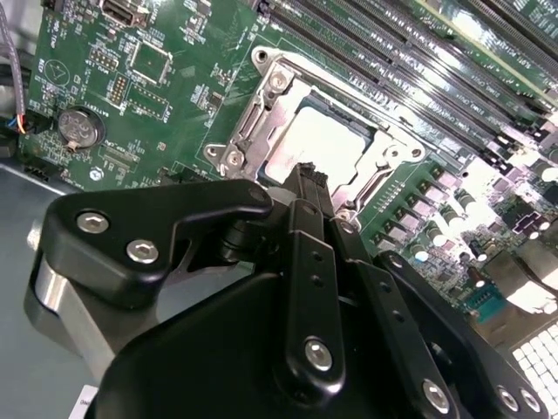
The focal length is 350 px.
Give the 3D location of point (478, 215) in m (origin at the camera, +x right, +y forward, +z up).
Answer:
(0.118, 0.202, -0.005)

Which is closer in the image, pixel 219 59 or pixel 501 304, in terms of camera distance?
pixel 219 59

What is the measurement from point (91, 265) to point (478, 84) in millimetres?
178

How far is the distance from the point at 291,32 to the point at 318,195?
0.247 ft

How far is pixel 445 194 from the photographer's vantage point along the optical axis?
195 millimetres

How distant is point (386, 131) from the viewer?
17.6 centimetres

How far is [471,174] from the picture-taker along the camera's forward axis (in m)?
0.189

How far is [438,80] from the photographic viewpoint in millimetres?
163

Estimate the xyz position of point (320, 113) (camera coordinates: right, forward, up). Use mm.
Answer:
(21, 168, 45)

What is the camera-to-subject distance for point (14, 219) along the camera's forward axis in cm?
19.7

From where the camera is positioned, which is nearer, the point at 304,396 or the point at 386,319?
the point at 304,396

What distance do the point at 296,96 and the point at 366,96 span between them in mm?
35

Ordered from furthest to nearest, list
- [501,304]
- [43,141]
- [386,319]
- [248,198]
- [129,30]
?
[501,304] > [43,141] > [129,30] > [248,198] > [386,319]

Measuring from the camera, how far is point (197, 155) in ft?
0.623

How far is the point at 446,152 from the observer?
0.601 feet

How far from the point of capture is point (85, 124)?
17.7cm

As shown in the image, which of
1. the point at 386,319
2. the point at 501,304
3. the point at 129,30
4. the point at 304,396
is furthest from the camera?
the point at 501,304

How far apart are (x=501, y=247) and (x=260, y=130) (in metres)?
0.166

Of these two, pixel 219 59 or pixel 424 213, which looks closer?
pixel 219 59

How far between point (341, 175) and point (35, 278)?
0.469ft

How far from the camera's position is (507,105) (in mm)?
167

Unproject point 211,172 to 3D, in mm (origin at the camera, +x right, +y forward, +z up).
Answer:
(-37, 195, 19)

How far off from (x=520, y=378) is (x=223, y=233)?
9.2 cm
